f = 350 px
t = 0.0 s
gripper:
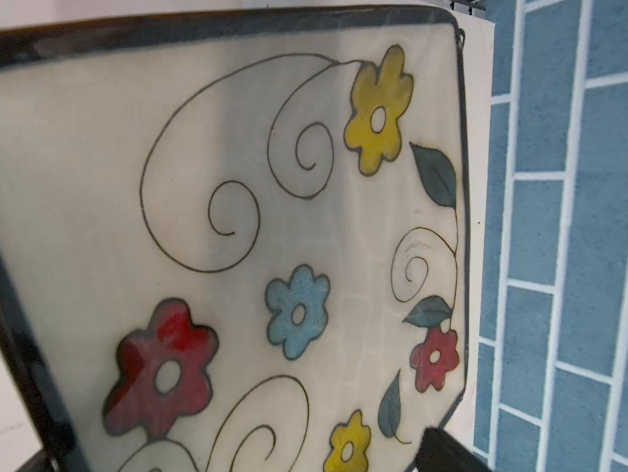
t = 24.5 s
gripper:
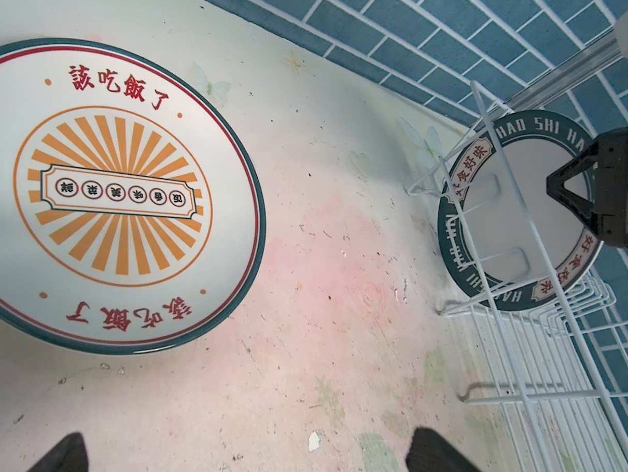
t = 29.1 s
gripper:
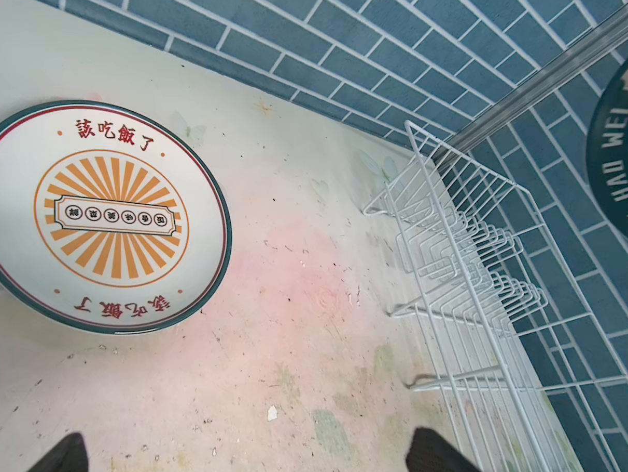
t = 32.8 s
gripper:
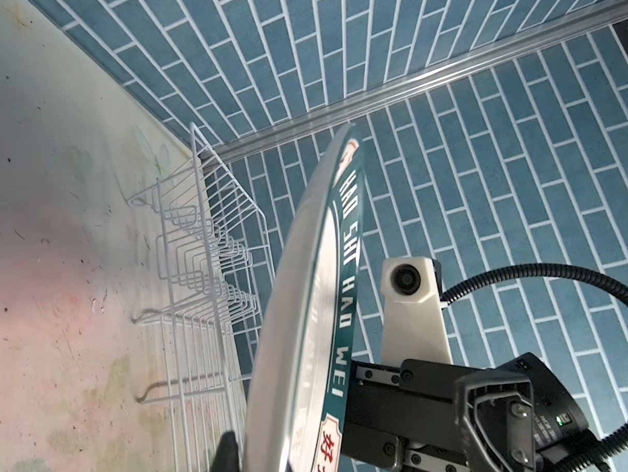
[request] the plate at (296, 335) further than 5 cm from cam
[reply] yes
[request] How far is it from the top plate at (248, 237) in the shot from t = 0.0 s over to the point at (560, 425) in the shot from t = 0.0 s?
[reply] Somewhere around 37.1 cm.
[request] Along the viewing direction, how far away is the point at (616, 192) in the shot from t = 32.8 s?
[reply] Maybe 73.4 cm.
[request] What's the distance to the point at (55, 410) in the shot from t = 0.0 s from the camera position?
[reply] That's 7.0 cm.
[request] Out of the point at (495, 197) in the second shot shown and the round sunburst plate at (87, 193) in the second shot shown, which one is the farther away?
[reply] The point at (495, 197) in the second shot shown sits farther back.
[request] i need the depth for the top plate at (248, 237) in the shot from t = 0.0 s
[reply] It's about 11.9 cm away.
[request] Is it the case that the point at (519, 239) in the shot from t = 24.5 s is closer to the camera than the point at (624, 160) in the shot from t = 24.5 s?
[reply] no
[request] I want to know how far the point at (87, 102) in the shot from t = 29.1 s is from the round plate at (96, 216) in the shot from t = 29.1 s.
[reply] It's about 9.9 cm.
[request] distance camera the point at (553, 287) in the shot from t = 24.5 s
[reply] I'd estimate 31.3 cm.
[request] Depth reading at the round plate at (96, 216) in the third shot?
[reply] The depth is 26.1 cm.
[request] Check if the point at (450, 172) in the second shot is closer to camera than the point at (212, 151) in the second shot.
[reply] no
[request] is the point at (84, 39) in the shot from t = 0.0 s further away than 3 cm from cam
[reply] yes
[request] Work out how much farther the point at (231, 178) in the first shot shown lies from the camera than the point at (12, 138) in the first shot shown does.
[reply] The gap is 5.0 cm.
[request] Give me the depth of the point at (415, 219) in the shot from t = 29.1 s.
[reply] Somewhere near 63.5 cm.
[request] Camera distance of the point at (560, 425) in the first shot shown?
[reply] Roughly 35.7 cm.
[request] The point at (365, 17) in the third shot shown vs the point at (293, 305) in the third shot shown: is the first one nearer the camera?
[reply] no
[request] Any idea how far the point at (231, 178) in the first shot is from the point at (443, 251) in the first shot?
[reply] My estimate is 14.3 cm.
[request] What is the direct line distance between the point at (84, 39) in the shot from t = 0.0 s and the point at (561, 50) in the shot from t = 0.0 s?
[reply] Somewhere around 34.5 cm.
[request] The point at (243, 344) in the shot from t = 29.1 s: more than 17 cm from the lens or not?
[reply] yes
